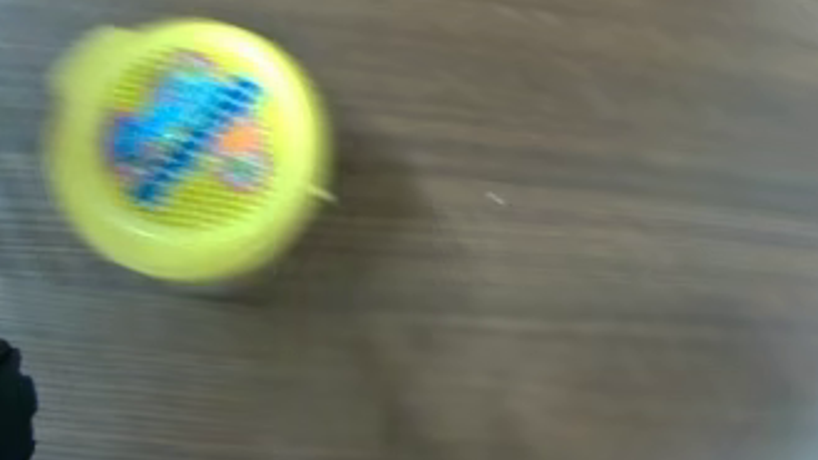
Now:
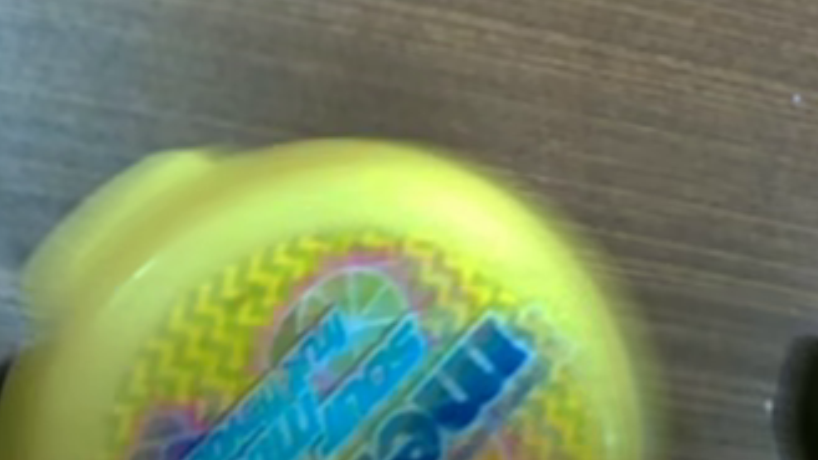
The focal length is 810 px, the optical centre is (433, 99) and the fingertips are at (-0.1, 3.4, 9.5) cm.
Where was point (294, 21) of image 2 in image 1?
out of view
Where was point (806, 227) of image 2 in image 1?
[516, 93]
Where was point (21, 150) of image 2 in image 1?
[20, 83]
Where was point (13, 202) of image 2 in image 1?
[18, 114]
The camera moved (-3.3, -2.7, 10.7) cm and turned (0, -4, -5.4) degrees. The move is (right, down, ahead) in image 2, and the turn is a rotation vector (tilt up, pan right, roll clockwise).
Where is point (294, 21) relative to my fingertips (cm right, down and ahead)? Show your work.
Match in image 1: out of view, so can't triangulate
Estimated depth ≈ 17.2 cm
Right of the camera = (x - centre x) · depth / focal length = (294 - 433) · 17.2 / 810 = -3.0 cm
Down from the camera = (y - centre y) · depth / focal length = (21 - 99) · 17.2 / 810 = -1.7 cm
Offset = (right, down, depth) - fingertips = (-3.0, -1.7, 17.2) - (-0.1, 3.4, 9.5) = (-2.9, -5.1, 7.7) cm
Would the fingertips close on that exact spot? no
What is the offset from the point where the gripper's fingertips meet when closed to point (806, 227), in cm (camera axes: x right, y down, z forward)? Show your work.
Match in image 1: (516, 93)
Lens distortion: small
With the camera's turn undone = (516, 93) rotated by (0, 4, 5.4) degrees = (574, 104)
Disparity in x = 574 - 806 = -232 px
Pixels from centre = 574 - 433 = 141 px
Depth = (focal length · move right - pixels from centre · move ahead) / disparity = (810 · (-3.3) - 141 · 10.7) / (-232) = (-2673 - 1508.7) / (-232) = -4181.7 / (-232) = 18.0 cm
Right of the camera = (x - centre x) · depth / focal length = (806 - 433) · 18.0 / 810 = 8.3 cm
Down from the camera = (y - centre y) · depth / focal length = (227 - 99) · 18.0 / 810 = 2.8 cm
Offset = (right, down, depth) - fingertips = (8.3, 2.8, 18.0) - (-0.1, 3.4, 9.5) = (8.4, -0.6, 8.5) cm
Would the fingertips close on that exact spot? no
